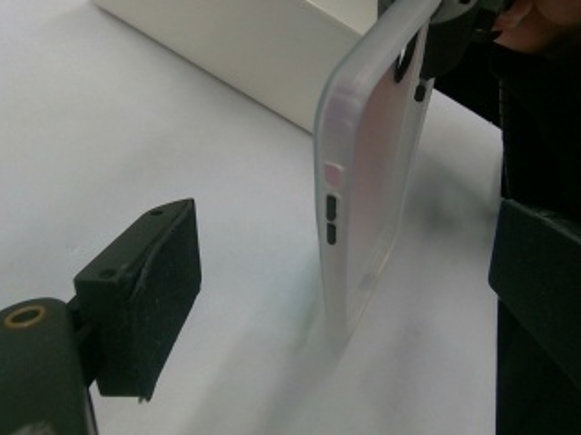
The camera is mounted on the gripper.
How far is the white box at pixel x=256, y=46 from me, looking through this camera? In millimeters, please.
Approx. 286 mm.
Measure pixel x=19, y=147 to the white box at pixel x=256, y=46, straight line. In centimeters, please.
Approx. 16.6 cm.
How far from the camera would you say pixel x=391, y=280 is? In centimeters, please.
Approx. 25.7 cm.
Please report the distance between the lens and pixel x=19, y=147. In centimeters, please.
Approx. 22.1 cm.
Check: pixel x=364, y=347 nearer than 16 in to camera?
Yep.
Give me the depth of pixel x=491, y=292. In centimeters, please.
Approx. 28.4 cm.
